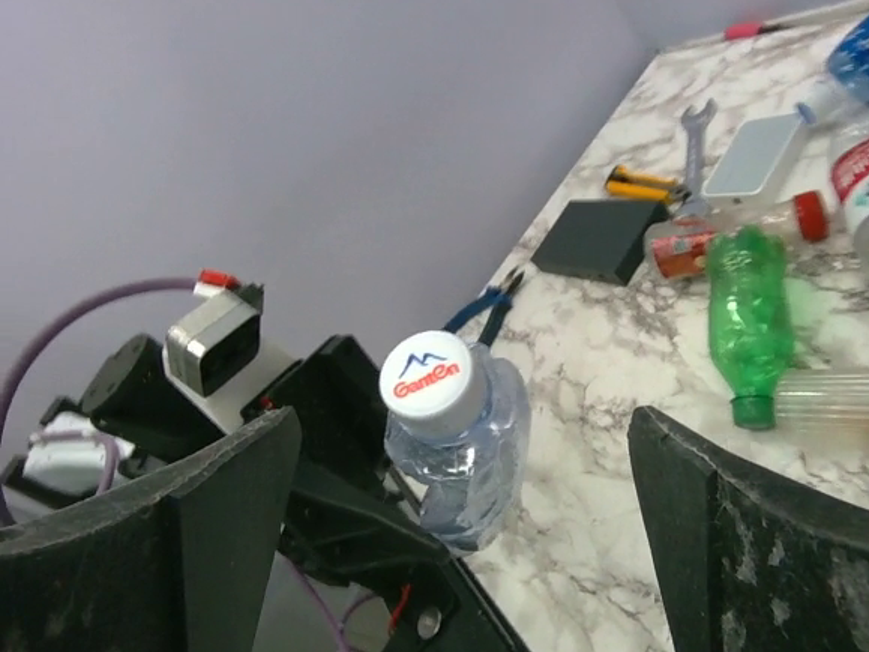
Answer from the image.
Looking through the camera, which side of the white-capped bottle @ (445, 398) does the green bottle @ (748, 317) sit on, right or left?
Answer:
right
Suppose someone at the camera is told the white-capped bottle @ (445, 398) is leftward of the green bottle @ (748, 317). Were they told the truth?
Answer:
yes
